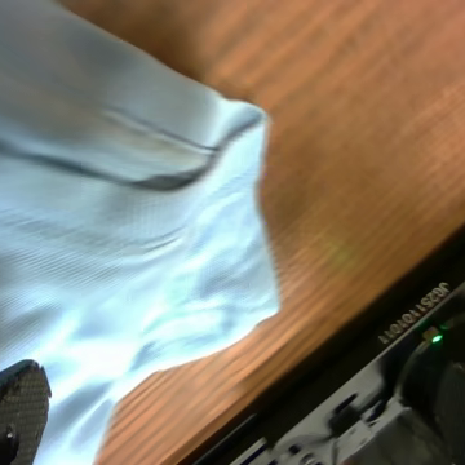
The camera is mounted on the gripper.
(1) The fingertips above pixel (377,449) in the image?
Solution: Yes.
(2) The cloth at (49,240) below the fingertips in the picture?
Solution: No.
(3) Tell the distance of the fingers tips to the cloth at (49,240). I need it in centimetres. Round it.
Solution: Approximately 8 cm.
